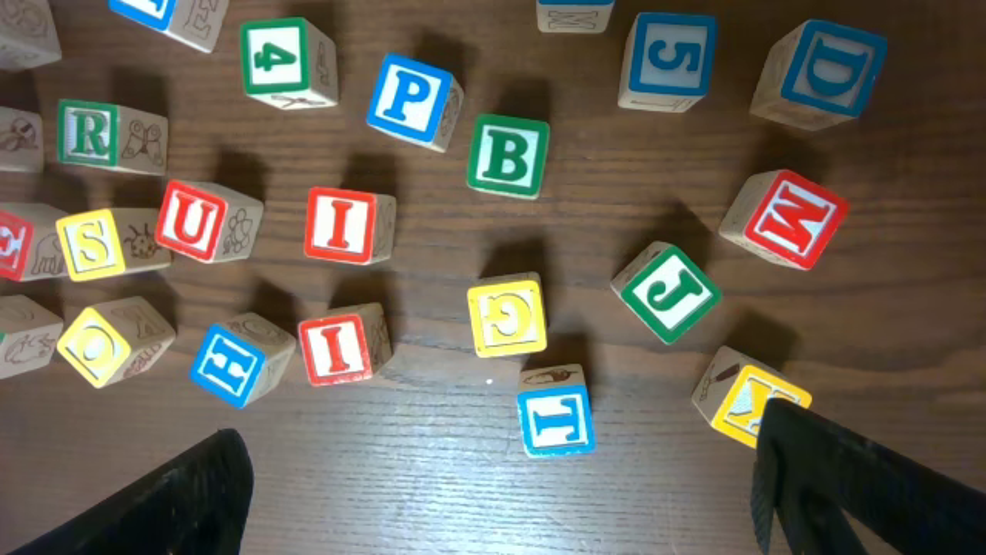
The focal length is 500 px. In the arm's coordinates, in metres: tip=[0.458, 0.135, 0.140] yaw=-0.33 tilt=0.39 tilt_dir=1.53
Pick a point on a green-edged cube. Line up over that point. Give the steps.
Green-edged cube: at (509, 156)
Going straight down, the gripper lands at: (520, 343)
Gap right in the image: about -0.005 m
Gap up in the image: about 0.076 m
Image right, in the arm's axes = (cos(yaw), sin(yaw)) = (cos(-0.33), sin(-0.33)) = (0.946, -0.324)
Image up, in the arm's axes = (-sin(yaw), cos(yaw)) = (0.324, 0.946)
Move = gap right * image right + gap up * image up = -0.005 * (0.946, -0.324) + 0.076 * (0.324, 0.946) = (0.020, 0.074) m
Goal = tip + move = (0.458, 0.135) + (0.020, 0.074) = (0.478, 0.209) m
Distance to move = sqrt(0.020^2 + 0.074^2) = 0.077 m
Already lined up (within 0.02 m)? 0.077 >= 0.02, so no
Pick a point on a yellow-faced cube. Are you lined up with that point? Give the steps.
Yellow-faced cube: at (504, 298)
Going straight down, the gripper lands at: (520, 343)
Gap right in the image: about -0.006 m
Gap up in the image: about 0.019 m
Image right, in the arm's axes = (cos(yaw), sin(yaw)) = (cos(-0.33), sin(-0.33)) = (0.946, -0.324)
Image up, in the arm's axes = (-sin(yaw), cos(yaw)) = (0.324, 0.946)
Move = gap right * image right + gap up * image up = -0.006 * (0.946, -0.324) + 0.019 * (0.324, 0.946) = (0.000, 0.020) m
Goal = tip + move = (0.458, 0.135) + (0.000, 0.020) = (0.458, 0.155) m
Distance to move = sqrt(0.000^2 + 0.020^2) = 0.02000 m
Lined up (within 0.02 m)? 0.02000 >= 0.02, so no
